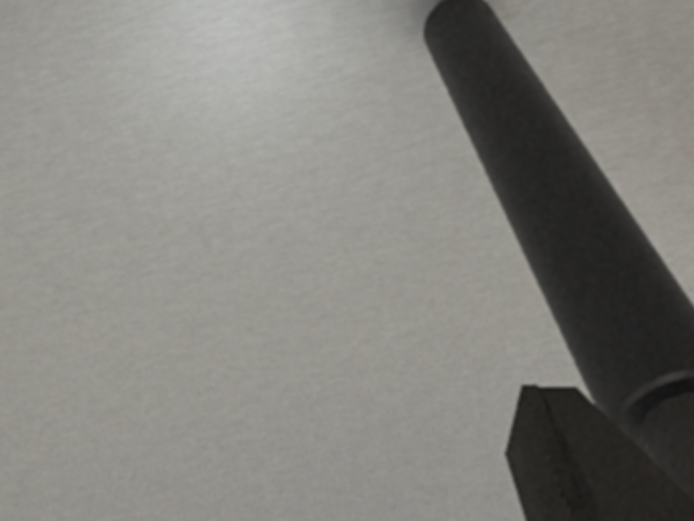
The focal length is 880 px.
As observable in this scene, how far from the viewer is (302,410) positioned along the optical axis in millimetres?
1465

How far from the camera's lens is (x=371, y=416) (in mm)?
1491

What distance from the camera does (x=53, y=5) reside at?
1.00 metres

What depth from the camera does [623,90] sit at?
1.16 meters

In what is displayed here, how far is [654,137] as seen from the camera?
1214mm

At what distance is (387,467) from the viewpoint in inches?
61.93

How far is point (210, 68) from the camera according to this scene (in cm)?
107.2

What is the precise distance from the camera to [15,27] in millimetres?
1007
